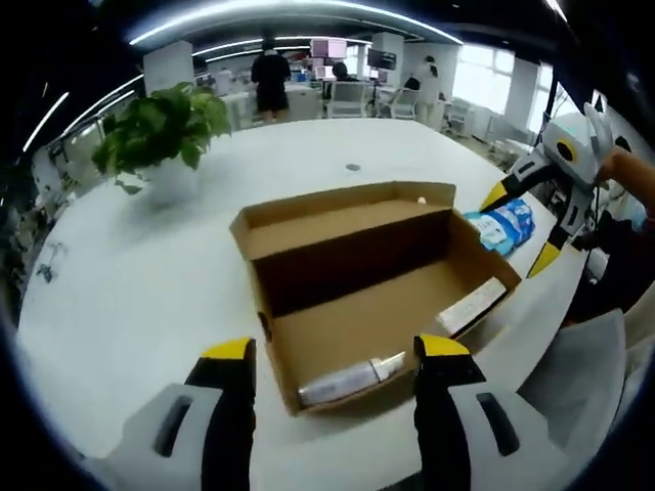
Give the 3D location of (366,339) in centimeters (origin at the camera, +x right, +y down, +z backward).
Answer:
(3.7, 11.3, -23.7)

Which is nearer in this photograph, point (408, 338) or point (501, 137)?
point (408, 338)

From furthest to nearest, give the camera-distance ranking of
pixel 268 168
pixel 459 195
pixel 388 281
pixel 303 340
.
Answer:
pixel 268 168, pixel 459 195, pixel 388 281, pixel 303 340

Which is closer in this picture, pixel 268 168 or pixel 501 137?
pixel 268 168

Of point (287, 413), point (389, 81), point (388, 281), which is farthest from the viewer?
point (389, 81)

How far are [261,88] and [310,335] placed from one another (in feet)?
9.310

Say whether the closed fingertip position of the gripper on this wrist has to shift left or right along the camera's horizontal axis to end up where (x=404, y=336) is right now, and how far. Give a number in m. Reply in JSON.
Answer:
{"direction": "right", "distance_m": 0.088}

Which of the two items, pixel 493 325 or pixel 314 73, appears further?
pixel 314 73

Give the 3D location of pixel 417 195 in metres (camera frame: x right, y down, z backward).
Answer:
(0.150, -0.087, -0.369)

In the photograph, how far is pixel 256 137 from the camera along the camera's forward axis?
749 millimetres

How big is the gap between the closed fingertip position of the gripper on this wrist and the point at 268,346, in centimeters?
6.3

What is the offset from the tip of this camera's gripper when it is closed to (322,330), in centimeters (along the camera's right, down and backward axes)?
(-1.2, 5.4, -11.9)

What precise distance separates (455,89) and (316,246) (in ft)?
19.387

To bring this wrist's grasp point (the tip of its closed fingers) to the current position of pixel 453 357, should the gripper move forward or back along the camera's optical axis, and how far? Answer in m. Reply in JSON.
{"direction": "back", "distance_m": 0.044}

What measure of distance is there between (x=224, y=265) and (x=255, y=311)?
0.101 meters

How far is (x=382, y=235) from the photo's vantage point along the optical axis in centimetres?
26.3

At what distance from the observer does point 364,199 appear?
0.404 metres

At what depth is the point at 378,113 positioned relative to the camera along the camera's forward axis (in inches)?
115.68

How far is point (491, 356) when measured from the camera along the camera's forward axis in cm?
20.8

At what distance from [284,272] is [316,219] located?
0.131m

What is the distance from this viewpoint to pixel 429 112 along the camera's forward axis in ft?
9.779

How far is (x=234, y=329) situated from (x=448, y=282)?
0.311m

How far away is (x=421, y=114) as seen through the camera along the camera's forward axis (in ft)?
9.723

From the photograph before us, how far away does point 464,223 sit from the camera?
27.3 cm

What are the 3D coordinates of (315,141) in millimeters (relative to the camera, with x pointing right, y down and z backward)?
(-69, -358, -699)

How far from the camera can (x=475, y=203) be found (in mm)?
471

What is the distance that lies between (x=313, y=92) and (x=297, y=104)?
0.948 ft
